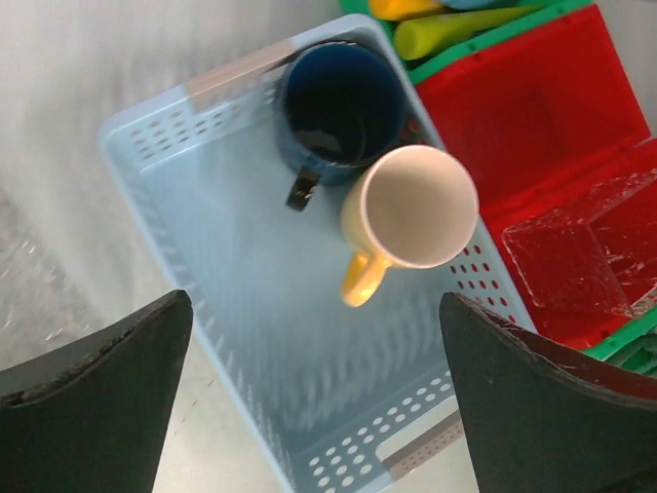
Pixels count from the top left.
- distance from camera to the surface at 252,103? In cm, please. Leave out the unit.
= 33.6
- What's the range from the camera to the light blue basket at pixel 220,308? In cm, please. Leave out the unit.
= 35.6
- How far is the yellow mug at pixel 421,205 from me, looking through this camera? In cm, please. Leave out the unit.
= 34.2
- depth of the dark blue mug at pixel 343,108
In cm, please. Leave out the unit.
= 36.8
